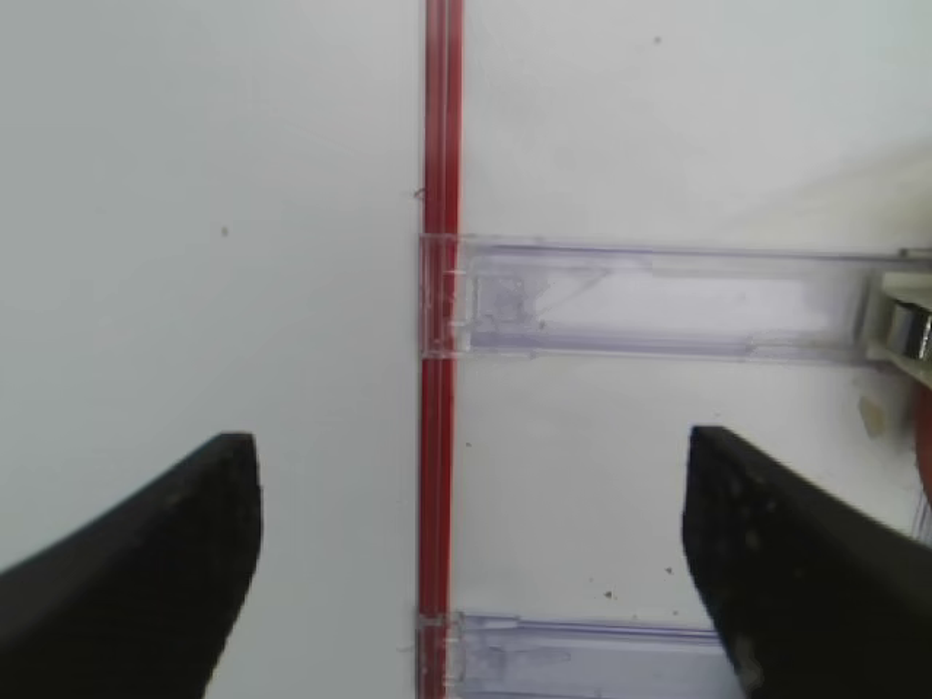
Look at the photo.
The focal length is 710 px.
[request] how much do i slide the jaws over and up or down so they're lined up on the red strip near (x=431, y=549)
[cm]
[reply] left: 1.2 centimetres, down: 9.7 centimetres
[request] The red strip near (x=431, y=549) — how far ahead of the fingertips along the approach axis? [cm]
[reply] 10.1 centimetres
